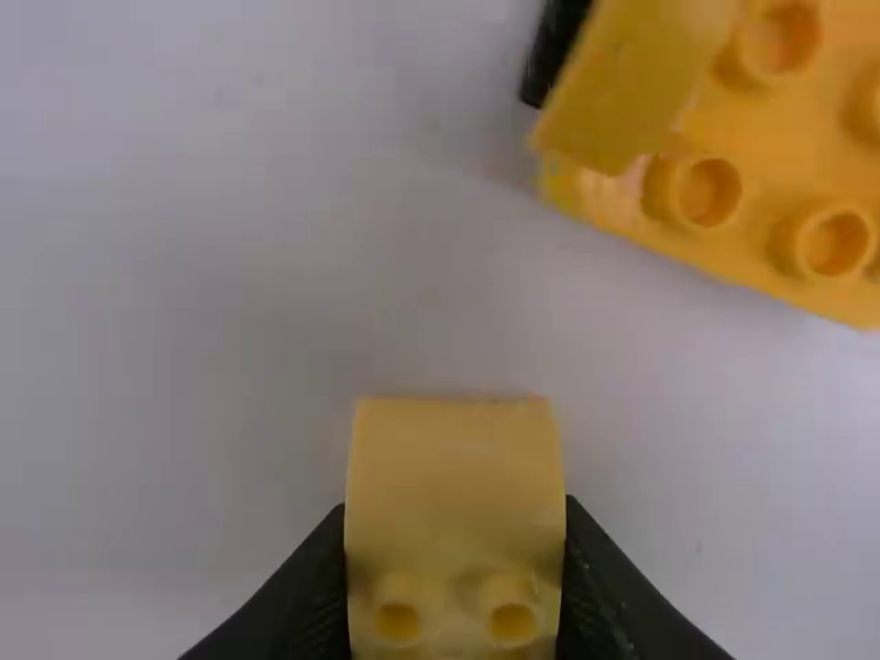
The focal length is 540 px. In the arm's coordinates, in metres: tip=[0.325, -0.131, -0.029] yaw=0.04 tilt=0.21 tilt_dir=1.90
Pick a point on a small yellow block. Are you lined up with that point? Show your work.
Small yellow block: at (454, 481)
Going straight down, the gripper lands at: (454, 530)
Error right in the picture ≈ 0.001 m
Error up in the picture ≈ 0.018 m
Picture right, in the arm's axes = (cos(yaw), sin(yaw)) = (cos(0.04), sin(0.04)) = (0.999, 0.040)
Picture up, in the arm's axes = (-sin(yaw), cos(yaw)) = (-0.040, 0.999)
Move = error right × picture right + error up × picture up = 0.001 × (0.999, 0.040) + 0.018 × (-0.040, 0.999) = (0.000, 0.018) m
Goal = tip + move = (0.325, -0.131) + (0.000, 0.018) = (0.325, -0.113) m
Length of the move = √(0.000² + 0.018²) = 0.018 m
Lined up (within 0.02 m)? 0.018 < 0.02, so yes
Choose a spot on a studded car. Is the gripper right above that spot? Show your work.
Studded car: at (772, 180)
Going straight down, the gripper lands at: (454, 530)
Error right in the picture ≈ 0.038 m
Error up in the picture ≈ 0.059 m
Picture right, in the arm's axes = (cos(yaw), sin(yaw)) = (cos(0.04), sin(0.04)) = (0.999, 0.040)
Picture up, in the arm's axes = (-sin(yaw), cos(yaw)) = (-0.040, 0.999)
Move = error right × picture right + error up × picture up = 0.038 × (0.999, 0.040) + 0.059 × (-0.040, 0.999) = (0.036, 0.060) m
Goal = tip + move = (0.325, -0.131) + (0.036, 0.060) = (0.361, -0.071) m
Length of the move = √(0.036² + 0.060²) = 0.070 m
Lined up (within 0.02 m)? 0.070 ≥ 0.02, so no
